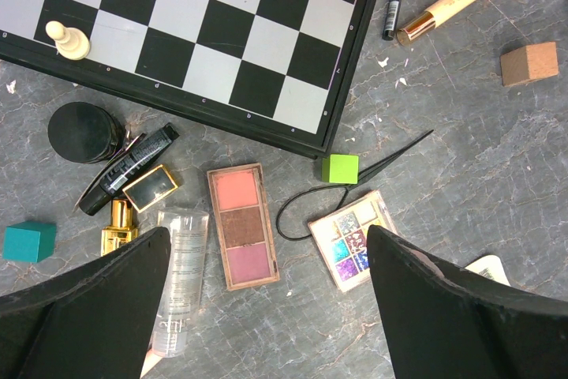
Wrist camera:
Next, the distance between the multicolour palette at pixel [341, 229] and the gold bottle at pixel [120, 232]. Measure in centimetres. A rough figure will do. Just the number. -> 19
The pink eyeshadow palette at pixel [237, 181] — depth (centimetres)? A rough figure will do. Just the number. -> 29
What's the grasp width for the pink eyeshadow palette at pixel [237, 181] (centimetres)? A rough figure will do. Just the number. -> 5
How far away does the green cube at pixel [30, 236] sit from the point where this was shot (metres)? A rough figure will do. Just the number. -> 0.26
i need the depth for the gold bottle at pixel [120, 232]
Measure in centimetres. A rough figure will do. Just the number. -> 27
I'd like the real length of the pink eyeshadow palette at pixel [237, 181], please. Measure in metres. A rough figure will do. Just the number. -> 0.11
